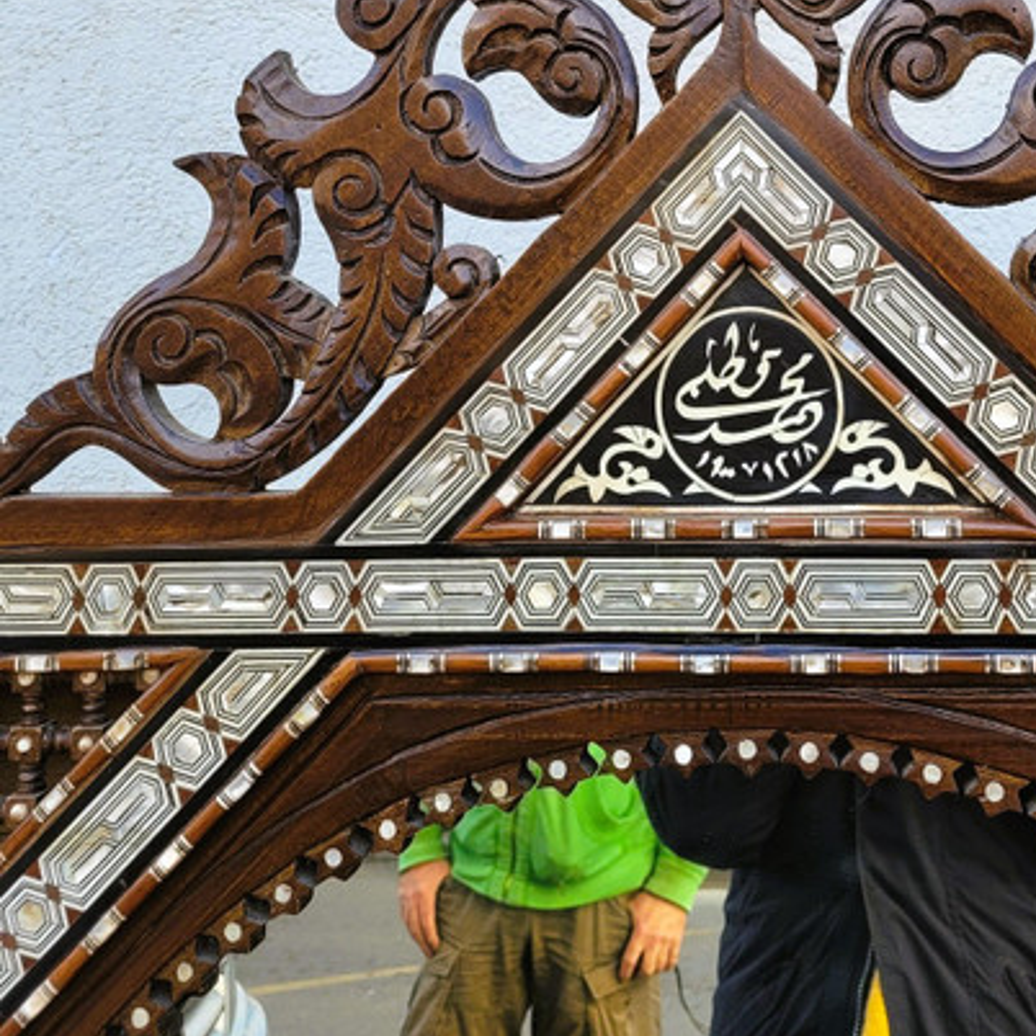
Seen from the camera, the triangular pediment panel located at (735, 323) lies at a depth of 1.57 metres.
The arabic calligraphy inscription located at (748, 423) is at a depth of 1.56 metres.
The direct distance between the triangular pediment panel located at (735, 323) and the arabic calligraphy inscription located at (748, 423) works out to 0.05 metres.
